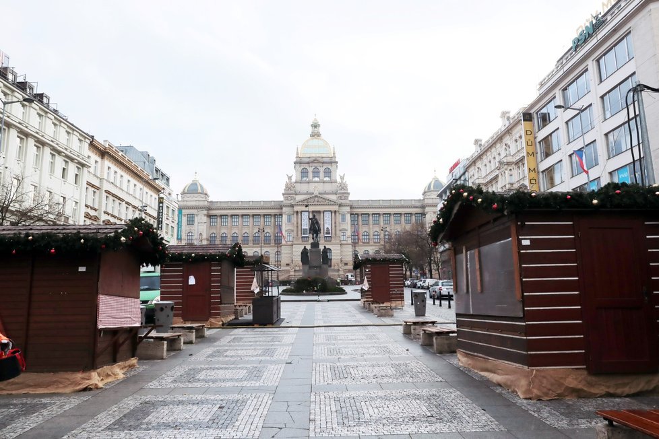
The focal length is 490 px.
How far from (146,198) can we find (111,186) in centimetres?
1236

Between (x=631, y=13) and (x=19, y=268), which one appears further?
(x=631, y=13)

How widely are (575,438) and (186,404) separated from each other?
5.11m

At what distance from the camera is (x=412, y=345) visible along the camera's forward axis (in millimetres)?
13164

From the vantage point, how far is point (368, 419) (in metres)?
6.26

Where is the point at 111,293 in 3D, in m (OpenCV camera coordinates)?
(-4.04, 1.38, 9.14)

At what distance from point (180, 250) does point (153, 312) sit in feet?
8.55

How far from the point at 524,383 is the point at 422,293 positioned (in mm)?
15791

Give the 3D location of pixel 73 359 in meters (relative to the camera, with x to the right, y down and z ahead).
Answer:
(-4.36, 2.38, 8.41)

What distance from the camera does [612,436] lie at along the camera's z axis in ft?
14.6

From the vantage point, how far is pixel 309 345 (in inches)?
531

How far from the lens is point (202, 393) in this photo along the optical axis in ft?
25.7

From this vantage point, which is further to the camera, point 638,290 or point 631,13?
point 631,13

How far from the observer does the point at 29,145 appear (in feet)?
134

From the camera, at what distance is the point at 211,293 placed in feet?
62.6

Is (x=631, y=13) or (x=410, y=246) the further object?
(x=410, y=246)

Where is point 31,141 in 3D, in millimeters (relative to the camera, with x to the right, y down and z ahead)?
(-24768, -6521, 40938)

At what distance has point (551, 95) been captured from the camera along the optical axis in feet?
149

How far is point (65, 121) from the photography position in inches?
1817

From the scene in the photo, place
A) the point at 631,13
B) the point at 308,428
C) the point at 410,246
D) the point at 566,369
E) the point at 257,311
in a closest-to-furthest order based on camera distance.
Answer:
the point at 308,428, the point at 566,369, the point at 257,311, the point at 631,13, the point at 410,246

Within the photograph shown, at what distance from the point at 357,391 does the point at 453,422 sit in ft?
6.79

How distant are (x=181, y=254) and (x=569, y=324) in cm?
1462

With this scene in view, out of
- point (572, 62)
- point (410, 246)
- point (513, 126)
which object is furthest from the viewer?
point (410, 246)
